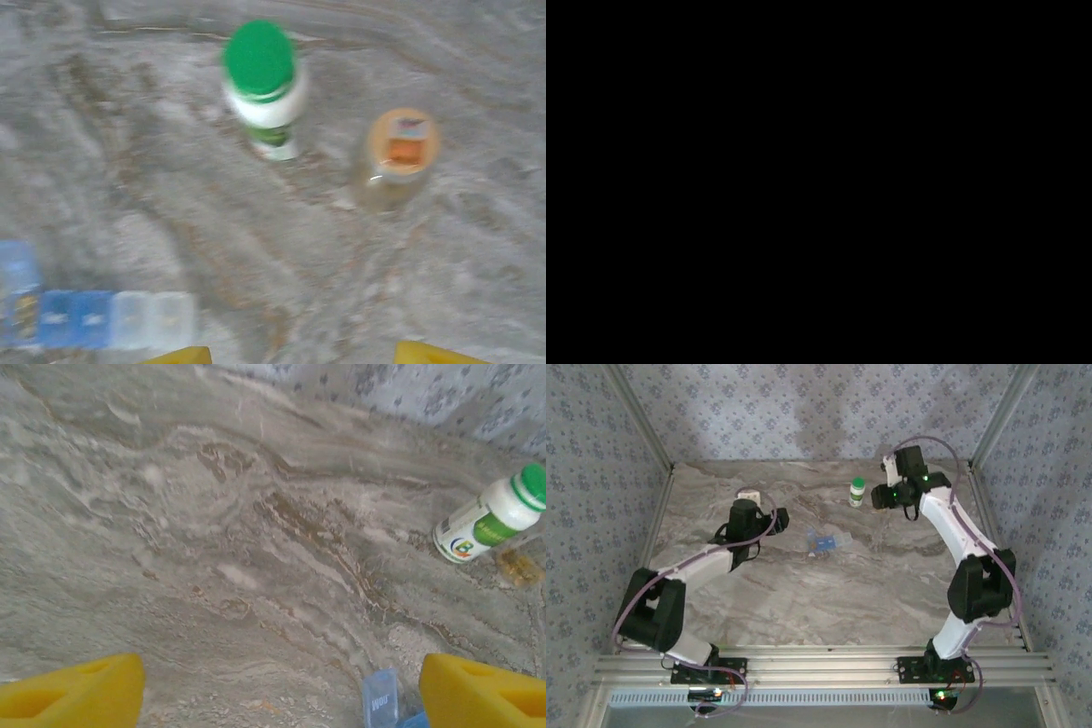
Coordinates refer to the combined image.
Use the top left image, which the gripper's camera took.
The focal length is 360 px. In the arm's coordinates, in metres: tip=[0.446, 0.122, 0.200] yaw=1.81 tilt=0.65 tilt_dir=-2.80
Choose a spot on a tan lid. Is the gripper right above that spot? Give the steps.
Tan lid: pixel (395, 159)
Where the gripper would land: (320, 320)
Gap right in the picture ≈ 0.044 m
Gap up in the picture ≈ 0.087 m
Picture right, in the arm's axes = (cos(yaw), sin(yaw)) = (cos(1.81), sin(1.81)) = (-0.237, 0.972)
Picture up, in the arm's axes = (-sin(yaw), cos(yaw)) = (-0.972, -0.237)
Move = gap right × picture right + gap up × picture up = 0.044 × (-0.237, 0.972) + 0.087 × (-0.972, -0.237) = (-0.095, 0.022) m
New position = tip + move = (0.446, 0.122) + (-0.095, 0.022) = (0.351, 0.144) m
Length of the move = √((-0.095)² + 0.022²) = 0.098 m
Lined up (within 0.02 m)? 0.098 ≥ 0.02, so no
